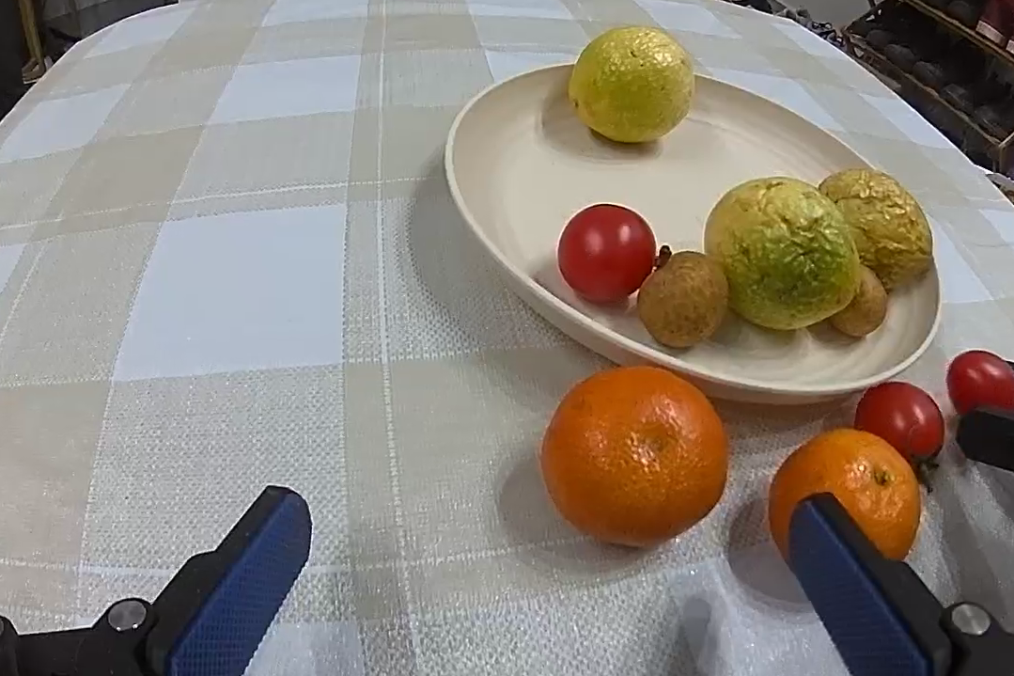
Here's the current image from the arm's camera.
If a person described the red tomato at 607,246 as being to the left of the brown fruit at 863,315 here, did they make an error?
no

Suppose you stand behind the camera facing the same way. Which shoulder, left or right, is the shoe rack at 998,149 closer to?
right

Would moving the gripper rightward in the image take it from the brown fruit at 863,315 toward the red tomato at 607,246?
no

